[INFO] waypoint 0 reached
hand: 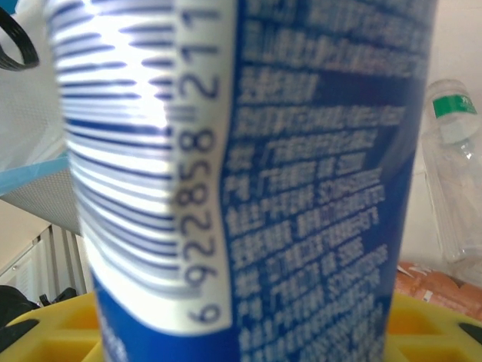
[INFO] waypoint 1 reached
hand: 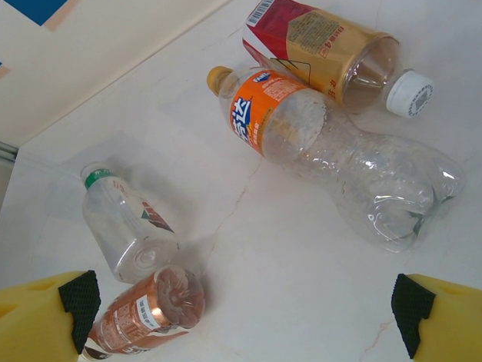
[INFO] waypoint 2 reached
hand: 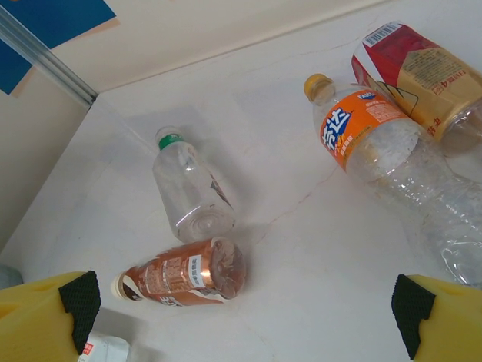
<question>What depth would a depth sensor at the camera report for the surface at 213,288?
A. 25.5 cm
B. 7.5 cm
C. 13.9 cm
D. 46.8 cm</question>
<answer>A. 25.5 cm</answer>
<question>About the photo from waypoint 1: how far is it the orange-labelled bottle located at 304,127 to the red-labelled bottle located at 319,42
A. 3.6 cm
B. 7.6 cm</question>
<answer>B. 7.6 cm</answer>
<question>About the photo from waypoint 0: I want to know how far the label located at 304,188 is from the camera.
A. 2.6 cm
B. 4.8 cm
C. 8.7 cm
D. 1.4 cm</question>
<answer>B. 4.8 cm</answer>
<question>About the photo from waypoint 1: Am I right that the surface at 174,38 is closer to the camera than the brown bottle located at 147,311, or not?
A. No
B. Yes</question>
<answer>A. No</answer>
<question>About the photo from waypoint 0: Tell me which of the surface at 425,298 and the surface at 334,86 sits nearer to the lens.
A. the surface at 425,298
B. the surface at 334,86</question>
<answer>B. the surface at 334,86</answer>
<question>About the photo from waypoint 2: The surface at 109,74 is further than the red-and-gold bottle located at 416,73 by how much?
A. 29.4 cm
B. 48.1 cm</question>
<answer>B. 48.1 cm</answer>
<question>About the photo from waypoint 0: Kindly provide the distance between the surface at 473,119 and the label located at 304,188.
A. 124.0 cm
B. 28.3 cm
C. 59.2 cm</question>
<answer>B. 28.3 cm</answer>
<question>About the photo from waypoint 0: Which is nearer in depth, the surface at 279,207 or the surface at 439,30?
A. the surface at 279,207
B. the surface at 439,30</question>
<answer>A. the surface at 279,207</answer>
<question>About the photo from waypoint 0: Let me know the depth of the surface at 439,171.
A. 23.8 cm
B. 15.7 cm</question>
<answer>A. 23.8 cm</answer>
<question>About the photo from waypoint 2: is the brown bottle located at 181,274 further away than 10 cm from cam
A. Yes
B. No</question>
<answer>A. Yes</answer>
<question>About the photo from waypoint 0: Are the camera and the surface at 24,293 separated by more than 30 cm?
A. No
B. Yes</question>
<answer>B. Yes</answer>
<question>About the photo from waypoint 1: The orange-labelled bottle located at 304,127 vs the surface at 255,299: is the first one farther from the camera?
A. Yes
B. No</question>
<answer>B. No</answer>
